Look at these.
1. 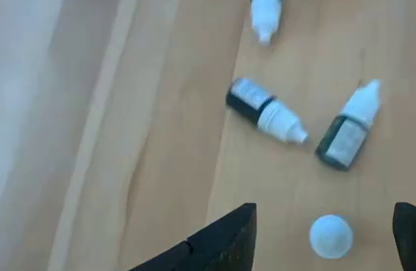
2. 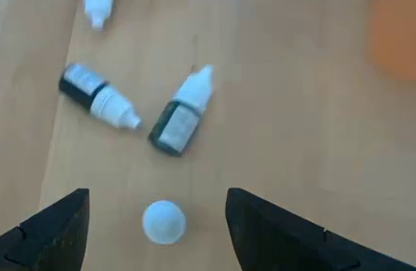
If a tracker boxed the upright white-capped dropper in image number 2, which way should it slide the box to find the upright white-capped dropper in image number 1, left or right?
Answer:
right
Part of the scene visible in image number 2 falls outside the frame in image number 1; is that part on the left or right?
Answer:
right
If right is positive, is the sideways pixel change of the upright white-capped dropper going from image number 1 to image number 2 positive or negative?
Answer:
negative
